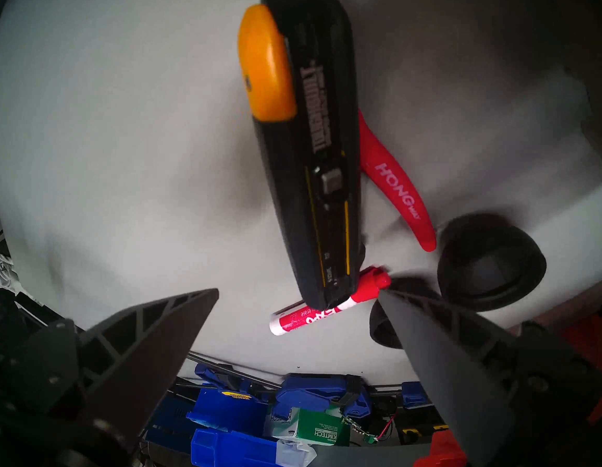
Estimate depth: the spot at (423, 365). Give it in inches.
Around 3.3 inches.
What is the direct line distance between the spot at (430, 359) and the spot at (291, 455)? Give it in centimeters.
Around 48.5 centimeters.
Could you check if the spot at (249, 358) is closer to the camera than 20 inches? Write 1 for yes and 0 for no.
1
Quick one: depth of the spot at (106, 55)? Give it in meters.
Around 0.098 meters.
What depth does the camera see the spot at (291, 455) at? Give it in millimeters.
Around 405 millimeters.
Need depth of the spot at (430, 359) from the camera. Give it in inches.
Around 3.1 inches.
